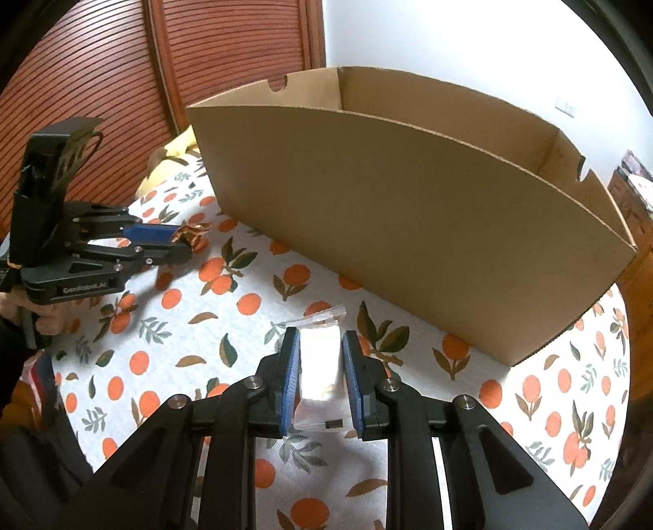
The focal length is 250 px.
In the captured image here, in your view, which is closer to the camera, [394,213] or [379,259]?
[394,213]

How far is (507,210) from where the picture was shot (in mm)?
74

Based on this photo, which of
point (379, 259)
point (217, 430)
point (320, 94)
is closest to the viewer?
point (217, 430)

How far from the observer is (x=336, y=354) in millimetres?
117

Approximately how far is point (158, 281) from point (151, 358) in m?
0.076

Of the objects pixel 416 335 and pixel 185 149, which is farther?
pixel 185 149

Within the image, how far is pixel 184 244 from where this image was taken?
0.181 metres

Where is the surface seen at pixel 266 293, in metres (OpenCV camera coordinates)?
(-0.040, 0.017, 0.183)

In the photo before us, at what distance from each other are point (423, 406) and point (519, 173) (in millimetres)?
83

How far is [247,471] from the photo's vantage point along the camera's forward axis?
42mm

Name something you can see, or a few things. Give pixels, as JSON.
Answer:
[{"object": "clear plastic snack packet", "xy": [320, 367]}]

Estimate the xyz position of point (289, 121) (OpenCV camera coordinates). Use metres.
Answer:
(-0.015, -0.075, 0.109)

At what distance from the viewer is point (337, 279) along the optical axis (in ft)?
0.613

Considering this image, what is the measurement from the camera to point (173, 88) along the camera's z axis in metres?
0.512

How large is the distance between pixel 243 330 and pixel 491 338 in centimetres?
16.3

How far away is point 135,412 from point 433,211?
221 millimetres

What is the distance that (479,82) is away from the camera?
3.586ft

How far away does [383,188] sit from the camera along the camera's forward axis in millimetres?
108
